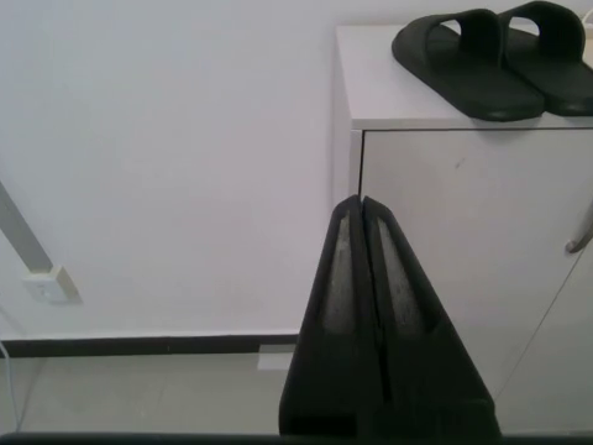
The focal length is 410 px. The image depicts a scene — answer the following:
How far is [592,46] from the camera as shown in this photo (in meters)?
0.346

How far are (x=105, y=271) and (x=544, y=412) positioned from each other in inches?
29.52

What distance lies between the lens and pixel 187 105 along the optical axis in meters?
0.523

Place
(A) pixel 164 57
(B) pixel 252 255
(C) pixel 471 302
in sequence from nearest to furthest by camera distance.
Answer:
(C) pixel 471 302 < (A) pixel 164 57 < (B) pixel 252 255

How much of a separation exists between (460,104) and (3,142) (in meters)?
0.580

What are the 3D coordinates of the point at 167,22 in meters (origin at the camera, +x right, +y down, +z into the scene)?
(-0.144, -0.223, 0.463)

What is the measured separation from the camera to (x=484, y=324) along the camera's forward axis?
16.56 inches

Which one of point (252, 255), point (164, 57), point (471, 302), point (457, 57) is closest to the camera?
point (457, 57)

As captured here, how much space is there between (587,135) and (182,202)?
1.685 ft

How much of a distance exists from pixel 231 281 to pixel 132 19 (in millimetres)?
431

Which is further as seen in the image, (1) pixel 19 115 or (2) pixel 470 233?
(1) pixel 19 115

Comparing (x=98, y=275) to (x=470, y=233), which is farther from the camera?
(x=98, y=275)

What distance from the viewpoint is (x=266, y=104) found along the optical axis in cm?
51.8

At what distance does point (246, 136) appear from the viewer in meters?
0.547

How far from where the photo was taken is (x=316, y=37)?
0.468 meters

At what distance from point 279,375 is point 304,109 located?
541 mm

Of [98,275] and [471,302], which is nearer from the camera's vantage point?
[471,302]

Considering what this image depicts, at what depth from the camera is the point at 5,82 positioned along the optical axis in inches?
20.07

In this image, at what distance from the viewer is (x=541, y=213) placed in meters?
0.318

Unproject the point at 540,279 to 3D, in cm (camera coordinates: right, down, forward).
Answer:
(23.8, 5.6, 37.4)

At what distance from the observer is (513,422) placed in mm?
602

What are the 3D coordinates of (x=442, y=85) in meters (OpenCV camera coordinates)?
(0.105, -0.098, 0.283)

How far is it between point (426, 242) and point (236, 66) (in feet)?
1.032
